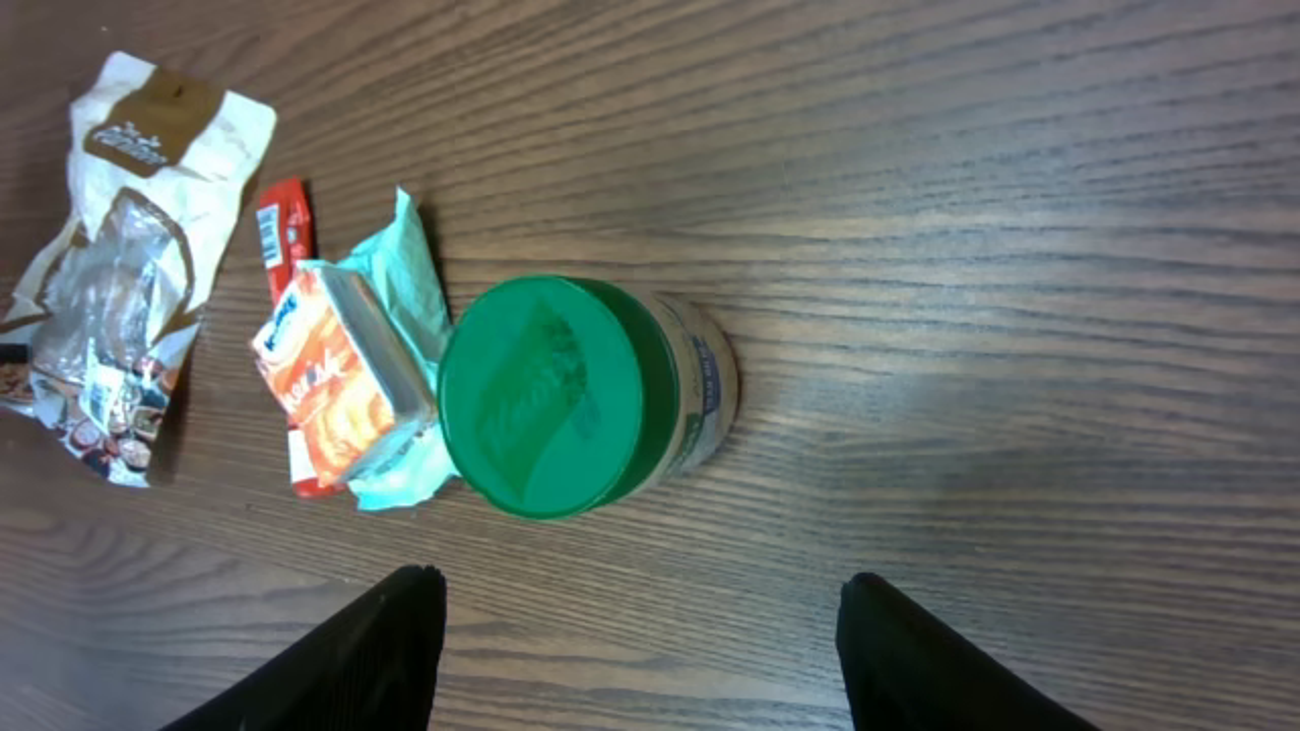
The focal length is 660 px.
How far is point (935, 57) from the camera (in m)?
0.209
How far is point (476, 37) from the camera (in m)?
0.286
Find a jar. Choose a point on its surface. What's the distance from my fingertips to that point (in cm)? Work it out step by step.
Where the fingertips would meet: at (642, 604), depth: about 9.5 cm
Jar: at (590, 382), depth: about 16.8 cm
Forward = object depth - fingertip depth = 16.8 - 9.5 = 7.3 cm
Right of the fingertips: about -1.4 cm
Down from the fingertips: about -3.0 cm
Total distance = sqrt(forward^2 + right^2 + down^2) = sqrt(7.3^2 + (-1.4)^2 + (-3.0)^2) = 8.0 cm
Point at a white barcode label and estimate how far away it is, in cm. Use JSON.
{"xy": [269, 214], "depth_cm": 33.2}
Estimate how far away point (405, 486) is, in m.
0.277
